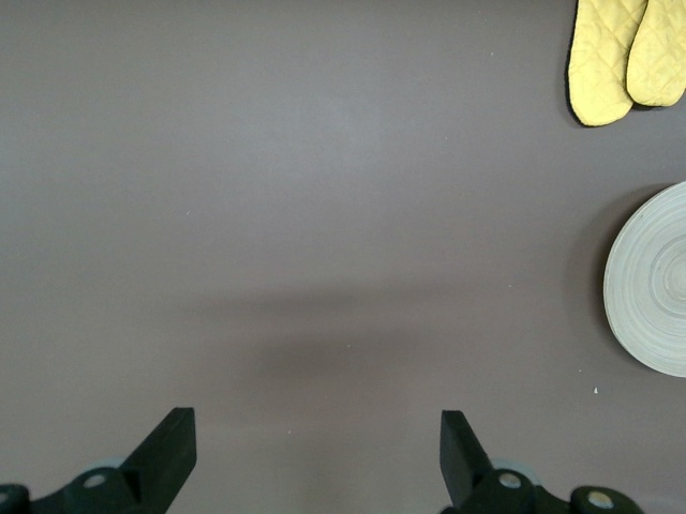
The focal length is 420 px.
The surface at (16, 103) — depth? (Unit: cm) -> 54cm
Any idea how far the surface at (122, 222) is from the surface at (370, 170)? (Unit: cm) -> 35cm
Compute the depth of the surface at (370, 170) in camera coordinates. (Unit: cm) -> 58cm
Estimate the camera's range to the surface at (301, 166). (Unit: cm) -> 57cm
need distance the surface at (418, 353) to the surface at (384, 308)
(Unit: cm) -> 9cm
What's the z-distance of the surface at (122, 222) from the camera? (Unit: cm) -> 57cm
